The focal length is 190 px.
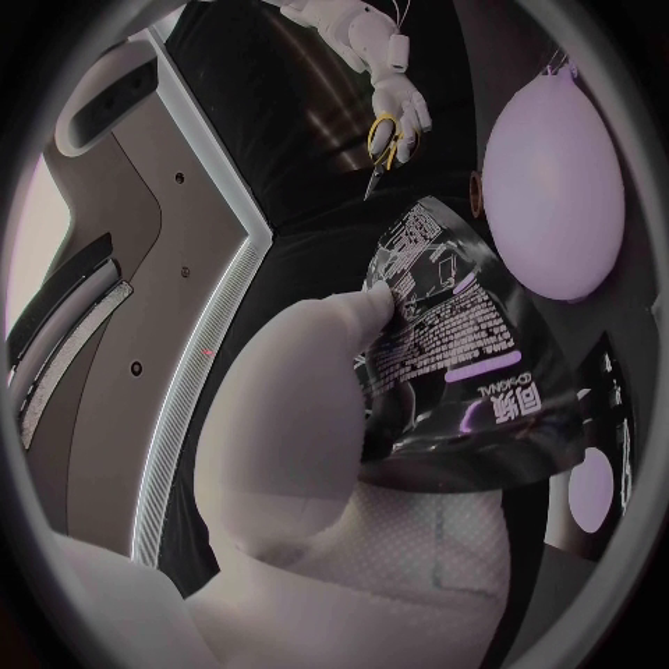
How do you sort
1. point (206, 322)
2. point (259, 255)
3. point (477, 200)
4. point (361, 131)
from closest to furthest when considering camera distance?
point (477, 200) < point (361, 131) < point (206, 322) < point (259, 255)

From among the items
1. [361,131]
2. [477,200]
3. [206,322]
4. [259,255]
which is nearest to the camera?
[477,200]

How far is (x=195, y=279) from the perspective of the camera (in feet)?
3.572

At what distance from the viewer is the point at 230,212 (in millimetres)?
1240

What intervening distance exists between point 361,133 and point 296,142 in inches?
17.65

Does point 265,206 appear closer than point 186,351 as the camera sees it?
No

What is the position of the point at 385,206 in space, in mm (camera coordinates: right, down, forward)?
(310, -656, 1088)

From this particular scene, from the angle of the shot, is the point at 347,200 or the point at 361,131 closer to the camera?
the point at 361,131

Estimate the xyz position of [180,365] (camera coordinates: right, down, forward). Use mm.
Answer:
(-1071, 171, 1034)

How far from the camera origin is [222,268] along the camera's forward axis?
1.248 metres

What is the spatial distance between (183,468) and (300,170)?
6.153ft

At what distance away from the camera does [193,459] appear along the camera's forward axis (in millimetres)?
911

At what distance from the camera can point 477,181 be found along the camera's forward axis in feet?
0.885

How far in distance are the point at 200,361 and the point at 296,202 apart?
122.2 centimetres

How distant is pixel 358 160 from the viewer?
1042 millimetres

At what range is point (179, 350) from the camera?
1.023 metres

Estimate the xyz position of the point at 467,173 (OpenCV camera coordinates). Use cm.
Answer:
(81.0, -80.1, 84.8)

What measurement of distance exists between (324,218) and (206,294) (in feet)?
3.214

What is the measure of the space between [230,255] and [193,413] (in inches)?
38.99

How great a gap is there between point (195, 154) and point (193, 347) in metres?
1.136

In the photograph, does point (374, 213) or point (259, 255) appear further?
point (259, 255)

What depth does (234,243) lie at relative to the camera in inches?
51.56

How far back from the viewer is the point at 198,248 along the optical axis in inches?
42.47
